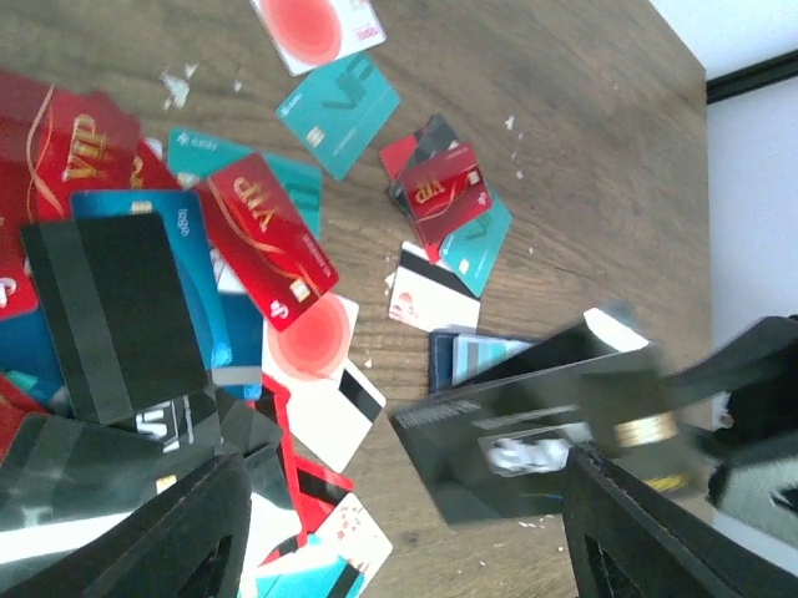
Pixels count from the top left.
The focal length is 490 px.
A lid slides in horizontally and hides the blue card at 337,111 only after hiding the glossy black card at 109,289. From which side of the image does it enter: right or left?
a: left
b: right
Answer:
a
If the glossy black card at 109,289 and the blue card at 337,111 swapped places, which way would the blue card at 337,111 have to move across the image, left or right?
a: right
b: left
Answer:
b
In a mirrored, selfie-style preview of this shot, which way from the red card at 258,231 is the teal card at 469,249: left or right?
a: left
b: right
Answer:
a
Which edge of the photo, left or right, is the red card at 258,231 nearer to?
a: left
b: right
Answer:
a
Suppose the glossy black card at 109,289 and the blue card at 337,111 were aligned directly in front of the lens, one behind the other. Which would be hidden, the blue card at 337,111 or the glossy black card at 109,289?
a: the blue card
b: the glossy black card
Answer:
a
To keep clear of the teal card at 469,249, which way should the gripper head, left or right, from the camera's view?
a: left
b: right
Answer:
a
